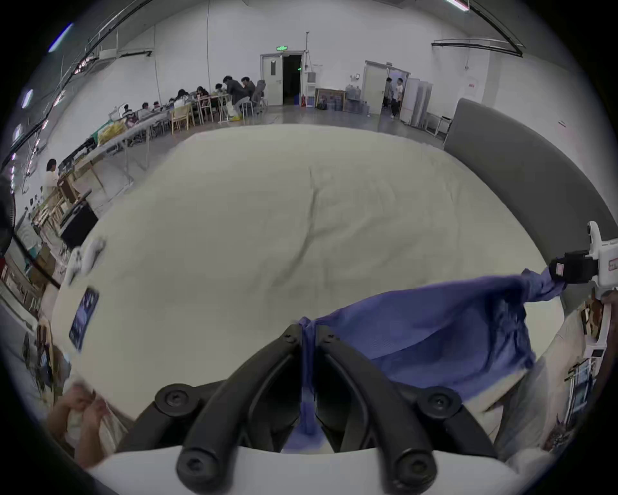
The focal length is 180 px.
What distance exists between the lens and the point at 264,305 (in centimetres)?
26.7

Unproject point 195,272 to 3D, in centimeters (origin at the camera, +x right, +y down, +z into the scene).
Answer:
(-21.1, 4.5, 29.6)

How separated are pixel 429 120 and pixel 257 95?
19.673 feet

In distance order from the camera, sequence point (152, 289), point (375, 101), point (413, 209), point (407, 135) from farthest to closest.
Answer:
point (375, 101) → point (407, 135) → point (413, 209) → point (152, 289)

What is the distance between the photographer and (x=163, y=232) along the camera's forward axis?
359 mm

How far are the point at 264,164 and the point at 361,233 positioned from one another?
0.430 metres

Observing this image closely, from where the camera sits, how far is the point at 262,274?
30.3 centimetres

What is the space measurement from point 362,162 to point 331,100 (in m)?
6.218

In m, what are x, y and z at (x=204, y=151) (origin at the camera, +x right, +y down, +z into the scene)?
(-0.507, -0.472, 0.716)

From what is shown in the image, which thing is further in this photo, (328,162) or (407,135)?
(407,135)

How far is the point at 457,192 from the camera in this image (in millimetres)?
579

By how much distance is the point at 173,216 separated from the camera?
1.305 ft

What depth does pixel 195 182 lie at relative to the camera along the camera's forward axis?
1.679 ft

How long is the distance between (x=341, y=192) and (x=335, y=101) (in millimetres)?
6461

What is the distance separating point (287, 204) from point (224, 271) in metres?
0.221

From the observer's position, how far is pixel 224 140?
83.0cm

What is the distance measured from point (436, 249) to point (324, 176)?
0.379 metres

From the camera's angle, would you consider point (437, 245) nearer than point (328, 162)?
Yes

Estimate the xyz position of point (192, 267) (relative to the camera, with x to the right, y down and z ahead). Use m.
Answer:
(-0.223, 0.036, 0.303)

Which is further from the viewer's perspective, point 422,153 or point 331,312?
point 422,153

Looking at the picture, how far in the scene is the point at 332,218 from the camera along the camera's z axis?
16.01 inches

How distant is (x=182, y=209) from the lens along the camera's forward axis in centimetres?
41.5

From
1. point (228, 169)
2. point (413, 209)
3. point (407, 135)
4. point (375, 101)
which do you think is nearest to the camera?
point (413, 209)
